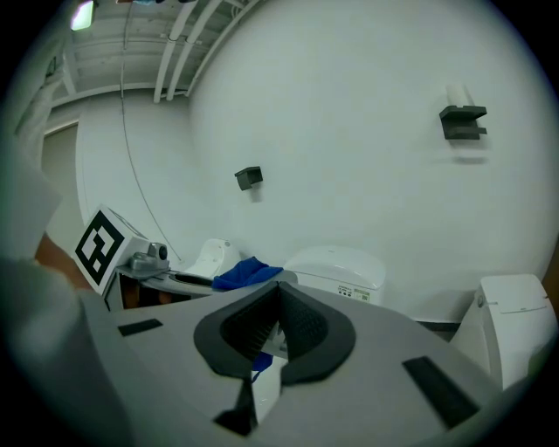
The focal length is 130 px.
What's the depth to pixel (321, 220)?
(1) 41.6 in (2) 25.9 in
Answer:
2
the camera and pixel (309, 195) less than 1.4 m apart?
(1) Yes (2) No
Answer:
1
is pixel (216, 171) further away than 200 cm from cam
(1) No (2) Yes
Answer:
1
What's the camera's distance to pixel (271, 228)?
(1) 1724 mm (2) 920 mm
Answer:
2
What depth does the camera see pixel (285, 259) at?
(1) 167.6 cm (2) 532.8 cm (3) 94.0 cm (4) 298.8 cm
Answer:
3
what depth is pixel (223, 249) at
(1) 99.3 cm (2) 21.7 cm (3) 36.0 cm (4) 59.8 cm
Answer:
1
